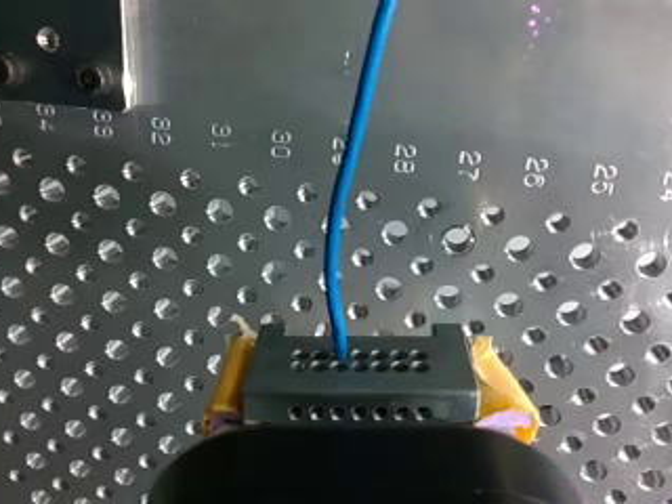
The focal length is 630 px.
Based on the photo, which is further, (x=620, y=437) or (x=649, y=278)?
(x=620, y=437)

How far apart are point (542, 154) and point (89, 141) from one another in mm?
147

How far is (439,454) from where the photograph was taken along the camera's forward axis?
0.08 m

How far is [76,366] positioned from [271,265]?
0.304 ft

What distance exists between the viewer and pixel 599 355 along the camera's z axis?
8.23 inches

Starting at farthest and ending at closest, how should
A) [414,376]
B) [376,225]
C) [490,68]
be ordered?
[376,225]
[490,68]
[414,376]

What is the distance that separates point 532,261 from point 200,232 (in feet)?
0.37

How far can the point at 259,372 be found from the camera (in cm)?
10.9

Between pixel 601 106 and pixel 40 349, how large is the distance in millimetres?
217

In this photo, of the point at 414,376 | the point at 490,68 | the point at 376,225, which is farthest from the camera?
the point at 376,225

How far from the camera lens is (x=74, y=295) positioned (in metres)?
0.24

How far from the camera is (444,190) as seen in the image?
0.20m

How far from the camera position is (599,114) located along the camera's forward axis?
18.4 centimetres

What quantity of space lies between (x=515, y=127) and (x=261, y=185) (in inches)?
3.24

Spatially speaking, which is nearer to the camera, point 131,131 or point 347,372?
point 347,372

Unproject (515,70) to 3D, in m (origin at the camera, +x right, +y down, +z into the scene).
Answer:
(0.052, -0.053, 0.184)

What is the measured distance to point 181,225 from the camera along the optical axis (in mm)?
220

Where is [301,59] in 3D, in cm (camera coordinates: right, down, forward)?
(-1.0, -5.8, 19.4)

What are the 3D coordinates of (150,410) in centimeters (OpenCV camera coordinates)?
(-7.3, 6.2, 24.9)

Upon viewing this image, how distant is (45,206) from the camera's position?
0.23 metres

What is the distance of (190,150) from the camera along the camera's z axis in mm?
210

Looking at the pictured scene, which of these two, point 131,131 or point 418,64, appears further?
point 131,131
